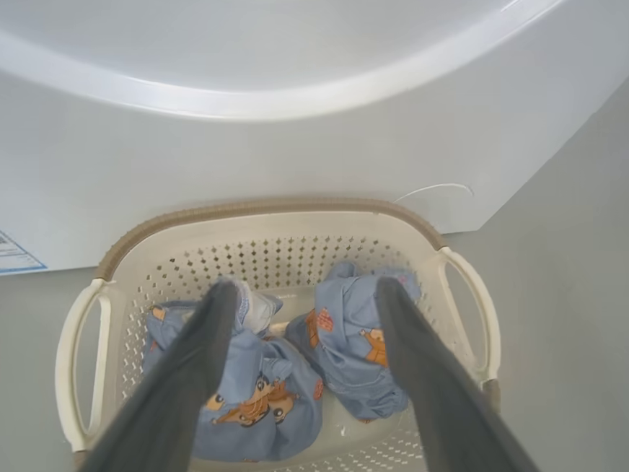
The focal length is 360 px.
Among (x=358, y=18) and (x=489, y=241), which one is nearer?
(x=358, y=18)

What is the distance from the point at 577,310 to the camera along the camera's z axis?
0.44 meters

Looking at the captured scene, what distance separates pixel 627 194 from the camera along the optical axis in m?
0.55

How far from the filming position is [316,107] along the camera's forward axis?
9.37 inches

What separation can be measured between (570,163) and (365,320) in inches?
19.78

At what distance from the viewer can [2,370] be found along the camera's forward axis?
1.087 ft

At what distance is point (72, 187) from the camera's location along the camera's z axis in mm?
256

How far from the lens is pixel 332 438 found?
0.34 m

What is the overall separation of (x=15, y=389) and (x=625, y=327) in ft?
2.24

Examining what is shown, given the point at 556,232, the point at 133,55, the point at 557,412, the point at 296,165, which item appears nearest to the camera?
the point at 133,55

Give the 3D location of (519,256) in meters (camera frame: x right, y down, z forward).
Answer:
(0.273, 0.028, 0.467)

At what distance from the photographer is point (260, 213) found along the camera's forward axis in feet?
1.02

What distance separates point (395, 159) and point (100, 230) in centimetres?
26.5

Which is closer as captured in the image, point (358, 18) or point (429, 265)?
point (358, 18)

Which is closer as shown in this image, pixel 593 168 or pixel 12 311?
pixel 12 311

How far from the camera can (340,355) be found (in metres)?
0.31

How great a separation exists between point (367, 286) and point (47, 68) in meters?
0.26

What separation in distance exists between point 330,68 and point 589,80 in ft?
0.63

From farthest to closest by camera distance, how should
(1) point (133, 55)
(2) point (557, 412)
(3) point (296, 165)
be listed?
(2) point (557, 412)
(3) point (296, 165)
(1) point (133, 55)

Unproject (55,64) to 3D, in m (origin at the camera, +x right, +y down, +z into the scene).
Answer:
(-0.140, -0.093, 0.184)

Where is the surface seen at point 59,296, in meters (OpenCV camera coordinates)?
(-0.270, 0.065, 0.371)

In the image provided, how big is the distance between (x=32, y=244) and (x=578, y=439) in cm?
57.0

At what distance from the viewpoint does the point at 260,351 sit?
0.867 ft
